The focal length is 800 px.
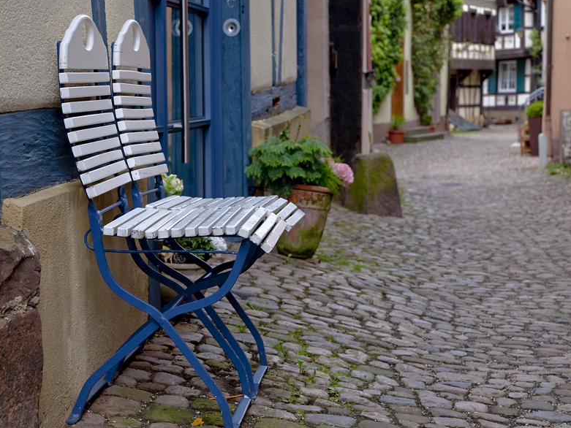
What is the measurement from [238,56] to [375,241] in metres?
2.50

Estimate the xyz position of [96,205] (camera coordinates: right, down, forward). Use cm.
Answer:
(-71, -3, 302)

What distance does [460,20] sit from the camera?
3372 centimetres

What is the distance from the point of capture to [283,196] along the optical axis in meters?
5.99

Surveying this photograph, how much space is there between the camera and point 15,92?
2.46m

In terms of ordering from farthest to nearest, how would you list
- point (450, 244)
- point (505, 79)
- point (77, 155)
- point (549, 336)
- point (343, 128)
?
point (505, 79), point (343, 128), point (450, 244), point (549, 336), point (77, 155)

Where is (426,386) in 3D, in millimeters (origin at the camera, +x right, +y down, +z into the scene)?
(653, 797, 3698)

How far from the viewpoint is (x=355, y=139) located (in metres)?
10.7

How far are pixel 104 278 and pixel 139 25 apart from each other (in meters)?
1.17

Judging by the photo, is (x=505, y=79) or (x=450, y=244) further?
(x=505, y=79)

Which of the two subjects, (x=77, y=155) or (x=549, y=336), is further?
(x=549, y=336)

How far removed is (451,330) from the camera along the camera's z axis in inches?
188

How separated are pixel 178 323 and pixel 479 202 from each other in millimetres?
7378

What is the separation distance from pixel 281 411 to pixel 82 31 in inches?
61.9

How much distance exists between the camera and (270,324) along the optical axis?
14.0 feet

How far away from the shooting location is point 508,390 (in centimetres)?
371

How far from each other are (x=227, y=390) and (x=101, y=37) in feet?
4.76

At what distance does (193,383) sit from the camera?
3.25 meters

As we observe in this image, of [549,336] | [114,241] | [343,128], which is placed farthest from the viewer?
[343,128]

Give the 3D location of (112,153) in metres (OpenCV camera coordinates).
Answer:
(-0.63, -0.22, 2.91)

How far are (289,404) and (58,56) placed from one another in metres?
1.57

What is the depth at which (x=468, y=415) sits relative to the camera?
10.9 ft
